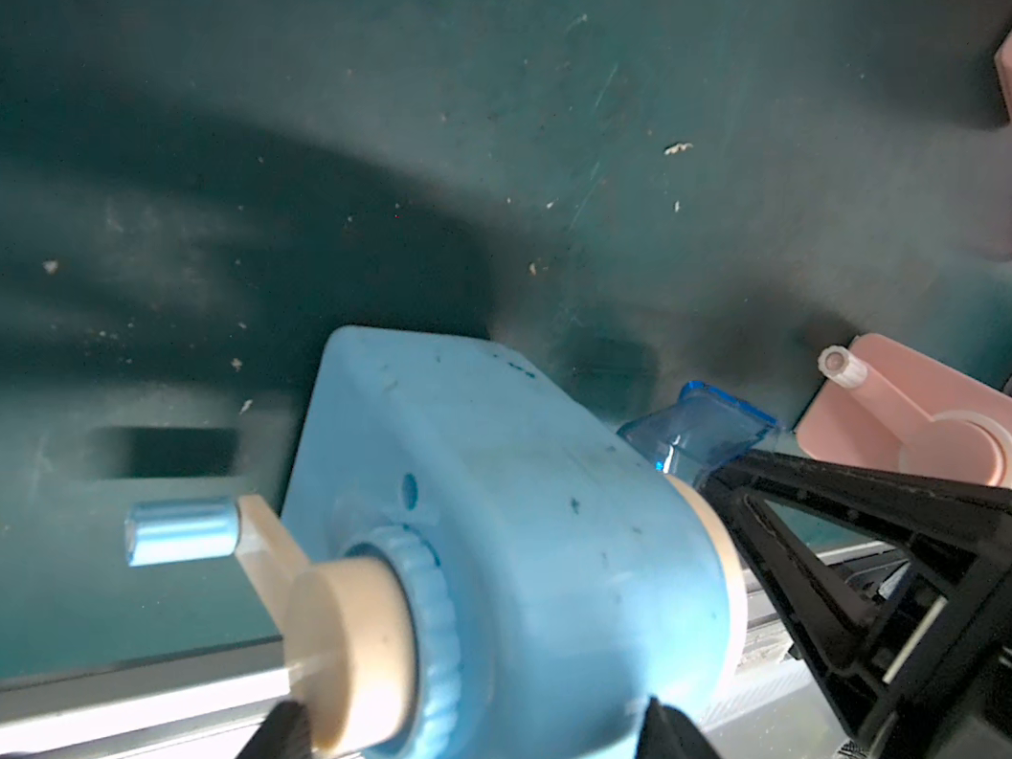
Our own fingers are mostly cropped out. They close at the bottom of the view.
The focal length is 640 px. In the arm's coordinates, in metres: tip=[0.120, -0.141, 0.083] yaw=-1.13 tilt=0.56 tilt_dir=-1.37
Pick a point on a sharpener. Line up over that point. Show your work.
Sharpener: at (522, 557)
Where the gripper would land: (479, 747)
Error right in the picture ≈ 0.011 m
Error up in the picture ≈ 0.027 m
Picture right, in the arm's axes = (cos(yaw), sin(yaw)) = (cos(-1.13), sin(-1.13)) = (0.427, -0.904)
Picture up, in the arm's axes = (-sin(yaw), cos(yaw)) = (0.904, 0.427)
Move = error right × picture right + error up × picture up = 0.011 × (0.427, -0.904) + 0.027 × (0.904, 0.427) = (0.029, 0.002) m
Target = tip + move = (0.120, -0.141) + (0.029, 0.002) = (0.149, -0.139) m
Length of the move = √(0.029² + 0.002²) = 0.029 m
Lined up before moving (within 0.02 m)? 0.029 ≥ 0.02, so no
